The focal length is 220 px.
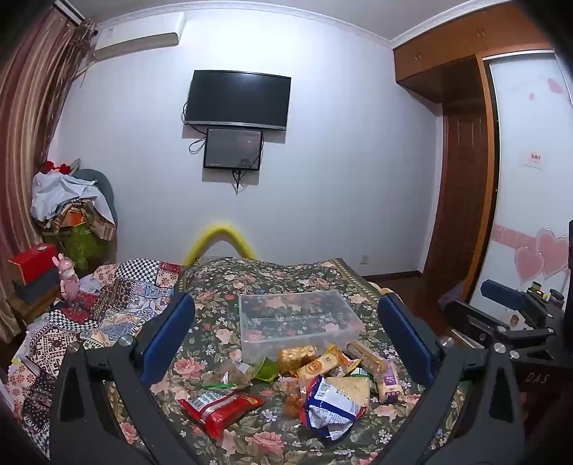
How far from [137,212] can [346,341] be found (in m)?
1.630

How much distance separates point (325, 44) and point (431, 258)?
7.760 ft

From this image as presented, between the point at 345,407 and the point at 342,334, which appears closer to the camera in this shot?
the point at 345,407

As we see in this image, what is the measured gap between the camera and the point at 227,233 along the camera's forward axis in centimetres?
159.2

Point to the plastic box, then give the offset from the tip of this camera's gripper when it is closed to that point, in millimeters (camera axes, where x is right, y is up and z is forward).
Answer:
[297,318], offset (27, -192, 409)

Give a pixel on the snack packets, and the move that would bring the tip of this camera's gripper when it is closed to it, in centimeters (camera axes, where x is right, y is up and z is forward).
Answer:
[315, 379], offset (4.1, -17.9, 13.3)

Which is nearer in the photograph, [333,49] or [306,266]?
[306,266]

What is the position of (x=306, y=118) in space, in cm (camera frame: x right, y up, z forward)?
(14.2, 86.2, 151.7)

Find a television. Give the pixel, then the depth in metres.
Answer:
(238,98), 1.302 metres

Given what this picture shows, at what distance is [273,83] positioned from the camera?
132.5cm

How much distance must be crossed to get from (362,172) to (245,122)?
1.027 metres

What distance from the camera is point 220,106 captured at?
1286 mm

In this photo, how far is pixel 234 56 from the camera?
125.5cm

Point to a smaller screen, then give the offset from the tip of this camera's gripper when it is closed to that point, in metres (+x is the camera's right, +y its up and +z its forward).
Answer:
(233, 148), offset (-0.365, 0.593, 1.259)

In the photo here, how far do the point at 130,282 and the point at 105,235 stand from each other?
0.696m

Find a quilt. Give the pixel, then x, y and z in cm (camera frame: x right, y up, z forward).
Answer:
(118, 297), at (-75.7, -29.7, 74.1)

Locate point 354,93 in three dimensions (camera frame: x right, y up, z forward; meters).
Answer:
(0.568, 1.166, 1.540)

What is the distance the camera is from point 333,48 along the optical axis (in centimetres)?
138.1

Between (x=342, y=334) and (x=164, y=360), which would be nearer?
(x=164, y=360)

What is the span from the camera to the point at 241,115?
1339mm

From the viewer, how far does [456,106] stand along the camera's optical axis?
4.891ft

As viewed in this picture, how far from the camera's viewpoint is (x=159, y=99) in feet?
3.992

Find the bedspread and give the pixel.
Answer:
(272, 440)
